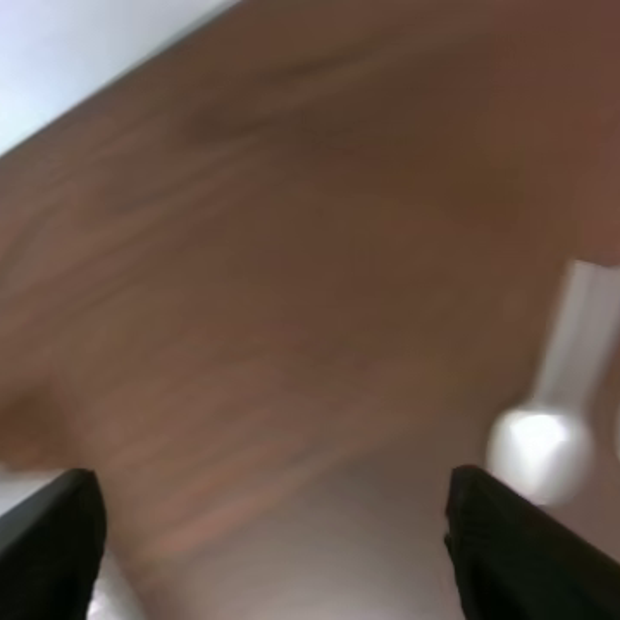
### How far in front of the end effector tip, along its axis, is the white plastic utensil handle seen at 598,295?
27.4 cm

### How far left/right must the TCP travel to sit in line with the white plastic utensil handle seen at 598,295?
right: 22.3 cm

